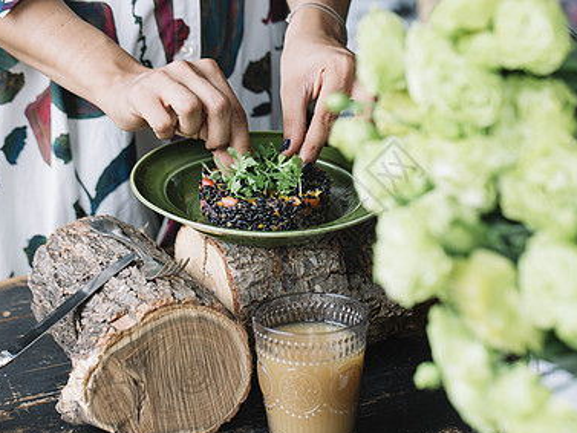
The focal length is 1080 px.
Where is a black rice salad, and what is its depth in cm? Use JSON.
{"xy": [265, 193], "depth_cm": 100.4}
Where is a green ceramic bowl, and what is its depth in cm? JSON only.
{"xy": [184, 175], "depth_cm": 108.3}
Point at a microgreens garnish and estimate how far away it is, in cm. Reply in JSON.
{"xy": [260, 173], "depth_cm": 100.6}
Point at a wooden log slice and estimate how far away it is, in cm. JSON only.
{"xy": [294, 276], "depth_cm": 98.6}
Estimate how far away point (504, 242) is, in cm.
61.5
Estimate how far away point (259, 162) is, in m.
1.03
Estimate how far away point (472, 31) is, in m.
0.61
